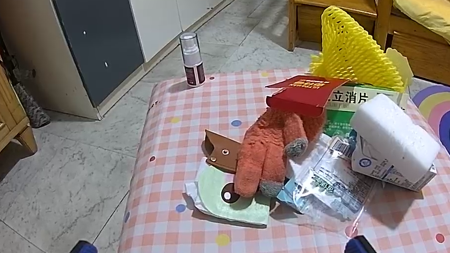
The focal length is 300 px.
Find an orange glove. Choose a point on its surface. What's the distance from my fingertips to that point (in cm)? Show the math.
Where the fingertips would meet: pixel (219, 239), depth ≈ 13.1 cm
Orange glove: pixel (277, 135), depth ≈ 35.4 cm
Ahead = object depth − fingertip depth = 35.4 − 13.1 = 22.3 cm
Right of the fingertips ≈ 6.8 cm
Down from the fingertips ≈ -6.4 cm
Total distance = √(ahead² + right² + down²) = √(22.3² + 6.8² + (-6.4)²) = 24.2 cm
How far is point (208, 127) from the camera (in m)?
0.45
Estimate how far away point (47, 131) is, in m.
1.23
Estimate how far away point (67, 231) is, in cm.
85.4
